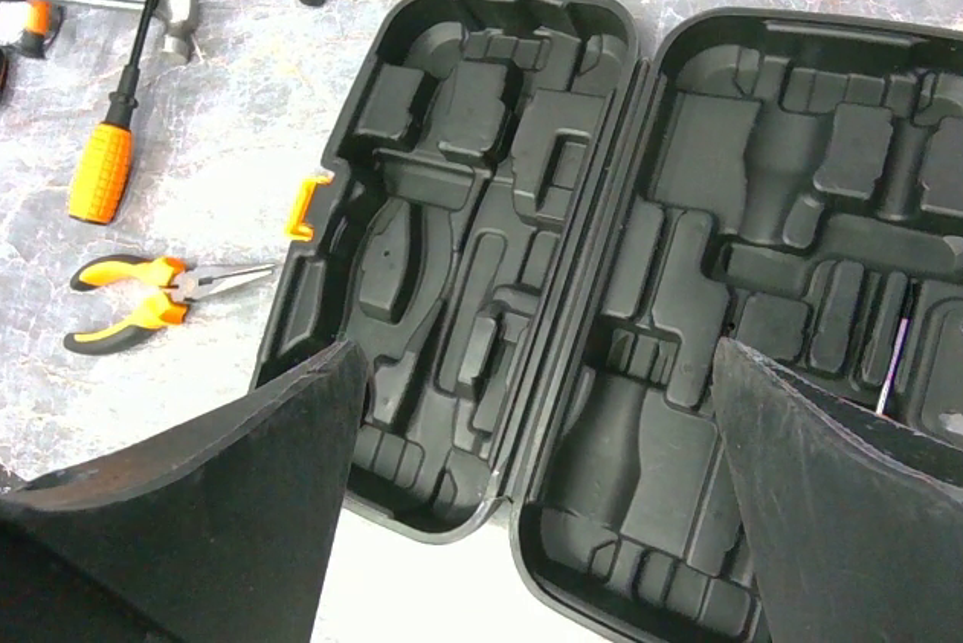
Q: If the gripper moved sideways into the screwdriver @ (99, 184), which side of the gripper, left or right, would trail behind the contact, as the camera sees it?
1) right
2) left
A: 1
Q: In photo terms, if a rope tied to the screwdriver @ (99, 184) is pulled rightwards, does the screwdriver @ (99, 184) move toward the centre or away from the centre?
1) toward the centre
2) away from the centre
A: 1
